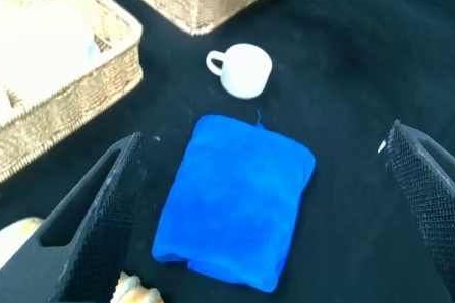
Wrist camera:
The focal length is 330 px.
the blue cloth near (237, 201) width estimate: 11 cm.
